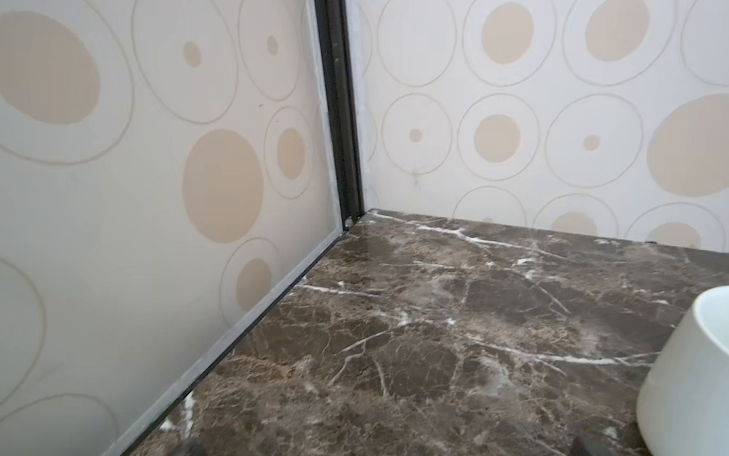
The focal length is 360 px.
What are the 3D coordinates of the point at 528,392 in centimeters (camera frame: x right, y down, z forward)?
(11.9, 11.1, 24.6)

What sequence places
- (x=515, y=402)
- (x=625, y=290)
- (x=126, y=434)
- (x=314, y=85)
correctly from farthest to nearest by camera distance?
1. (x=314, y=85)
2. (x=625, y=290)
3. (x=126, y=434)
4. (x=515, y=402)

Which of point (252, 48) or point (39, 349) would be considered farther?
point (252, 48)

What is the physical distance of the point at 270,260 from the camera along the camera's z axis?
449mm

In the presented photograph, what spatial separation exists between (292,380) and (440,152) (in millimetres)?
355

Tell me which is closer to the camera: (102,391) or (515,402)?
(515,402)

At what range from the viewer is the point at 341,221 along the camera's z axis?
1.933ft

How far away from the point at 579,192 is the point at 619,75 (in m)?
0.13

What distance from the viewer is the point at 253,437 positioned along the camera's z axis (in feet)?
0.79

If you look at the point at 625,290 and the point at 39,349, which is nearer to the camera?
the point at 39,349

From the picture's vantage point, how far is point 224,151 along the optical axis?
1.225 feet

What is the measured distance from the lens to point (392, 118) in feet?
1.73

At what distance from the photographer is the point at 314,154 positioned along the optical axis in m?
0.52

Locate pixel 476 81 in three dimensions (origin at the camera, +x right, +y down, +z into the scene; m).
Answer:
(0.143, -0.170, 0.461)

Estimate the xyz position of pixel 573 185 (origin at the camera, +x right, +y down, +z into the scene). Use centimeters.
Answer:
(27.1, -5.0, 45.4)

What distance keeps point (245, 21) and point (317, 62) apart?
0.419ft

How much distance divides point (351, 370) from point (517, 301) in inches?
6.71

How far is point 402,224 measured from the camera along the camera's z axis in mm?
495

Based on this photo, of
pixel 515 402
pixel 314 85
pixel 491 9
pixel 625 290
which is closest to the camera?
pixel 515 402

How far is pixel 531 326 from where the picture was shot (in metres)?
0.30

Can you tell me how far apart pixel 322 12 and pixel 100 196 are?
0.34 metres

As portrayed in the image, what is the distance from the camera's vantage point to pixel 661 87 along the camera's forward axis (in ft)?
1.26

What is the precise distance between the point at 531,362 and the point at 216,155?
0.33 metres
